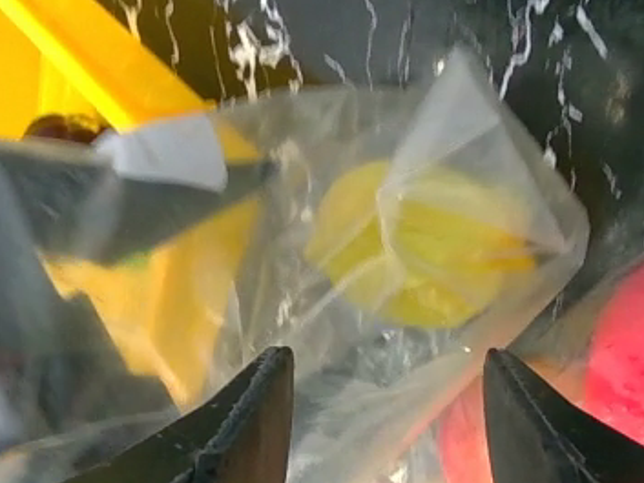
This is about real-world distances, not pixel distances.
Operator: How much distance lies between pixel <564, 369> and pixel <50, 35>, point to point? Tell me briefly.
Robot: About 28.1 centimetres.
Operator: Based on this photo, what's the distance between pixel <225, 396> and pixel <438, 53>? Answer in a sentence.
Robot: It's about 18.7 centimetres.
Operator: Pixel <225, 396> and pixel <50, 35>: which of them is farther from the lens? Answer in a sentence.
Robot: Pixel <50, 35> lies farther out.
Operator: Estimate the distance that separates pixel <630, 365> and pixel <449, 449>. Tell me briefly.
Robot: 7.2 centimetres or so.
Operator: What's the distance to pixel <630, 365> from the camera position? Tell me briefly.
Robot: Estimated at 16.6 centimetres.
Operator: Estimate how far from the lens pixel <438, 53> is. Tell me briefly.
Robot: 26.5 centimetres, roughly.
Operator: Camera distance of pixel <449, 449>? Tell me briefly.
Robot: 21.9 centimetres, roughly.
